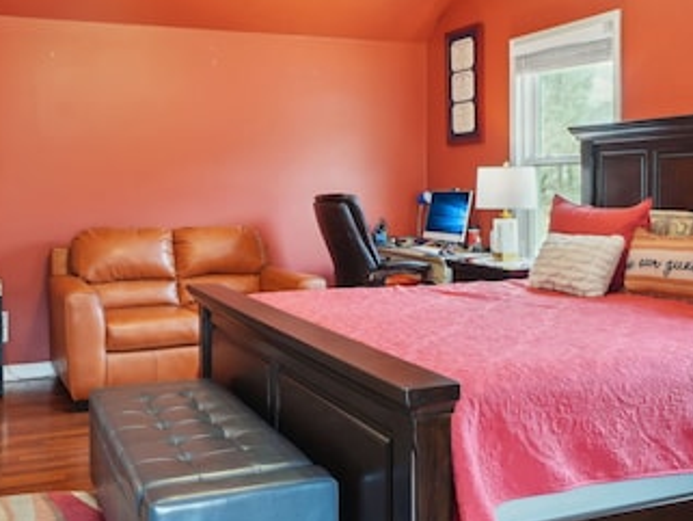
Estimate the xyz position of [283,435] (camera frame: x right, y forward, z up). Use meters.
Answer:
(-0.20, 2.65, -0.56)

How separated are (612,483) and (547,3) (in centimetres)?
337

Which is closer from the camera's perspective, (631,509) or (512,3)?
(631,509)

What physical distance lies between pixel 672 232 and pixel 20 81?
3.91 meters

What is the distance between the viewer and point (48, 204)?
5.17 metres

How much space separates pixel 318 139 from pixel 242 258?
1086 mm

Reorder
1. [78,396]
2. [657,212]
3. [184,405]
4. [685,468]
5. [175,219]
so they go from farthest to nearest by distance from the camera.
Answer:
1. [175,219]
2. [78,396]
3. [657,212]
4. [184,405]
5. [685,468]

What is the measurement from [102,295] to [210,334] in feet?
5.52

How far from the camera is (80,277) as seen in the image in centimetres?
499

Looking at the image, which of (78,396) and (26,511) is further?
(78,396)

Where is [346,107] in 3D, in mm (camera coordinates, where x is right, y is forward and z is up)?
(-1, 5944, 1135)

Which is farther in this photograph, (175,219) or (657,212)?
(175,219)

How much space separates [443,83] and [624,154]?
81.8 inches

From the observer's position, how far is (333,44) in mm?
5866

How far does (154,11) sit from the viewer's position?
17.0 ft

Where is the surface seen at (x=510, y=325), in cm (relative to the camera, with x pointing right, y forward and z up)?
(54, 272, -21)

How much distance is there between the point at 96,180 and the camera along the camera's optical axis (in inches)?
208

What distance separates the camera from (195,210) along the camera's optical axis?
557 cm

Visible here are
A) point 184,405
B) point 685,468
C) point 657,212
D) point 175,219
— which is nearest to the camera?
point 685,468

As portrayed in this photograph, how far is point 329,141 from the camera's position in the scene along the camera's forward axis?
19.4 feet

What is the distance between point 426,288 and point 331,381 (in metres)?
1.43

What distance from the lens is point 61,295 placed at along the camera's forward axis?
4628mm

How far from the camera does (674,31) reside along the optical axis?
3.93m
